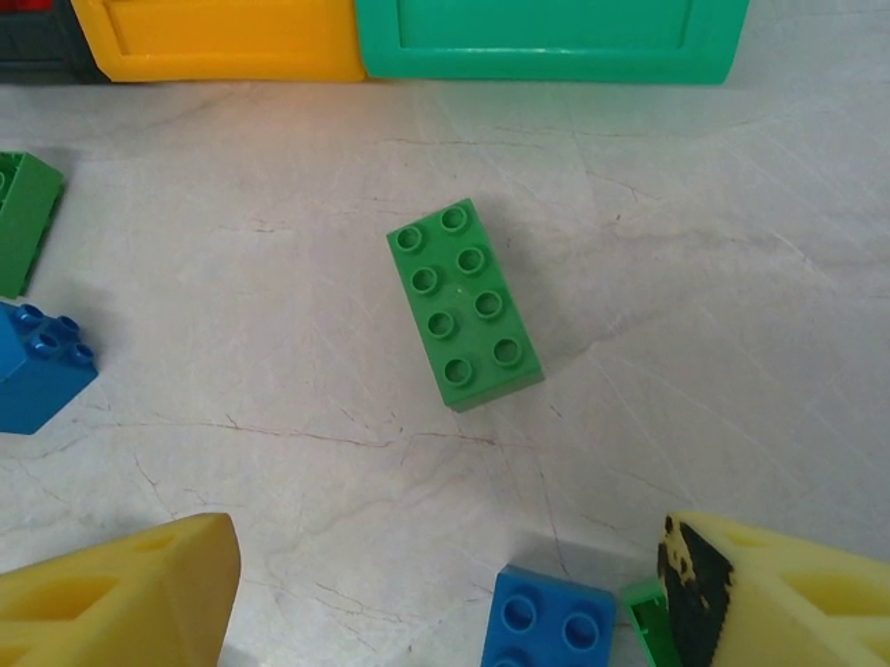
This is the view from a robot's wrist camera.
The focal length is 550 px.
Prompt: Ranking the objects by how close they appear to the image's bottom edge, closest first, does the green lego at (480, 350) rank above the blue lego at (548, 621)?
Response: no

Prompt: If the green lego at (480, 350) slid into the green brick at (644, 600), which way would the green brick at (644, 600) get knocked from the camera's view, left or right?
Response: right

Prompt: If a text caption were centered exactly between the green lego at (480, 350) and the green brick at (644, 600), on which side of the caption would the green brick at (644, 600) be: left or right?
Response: right

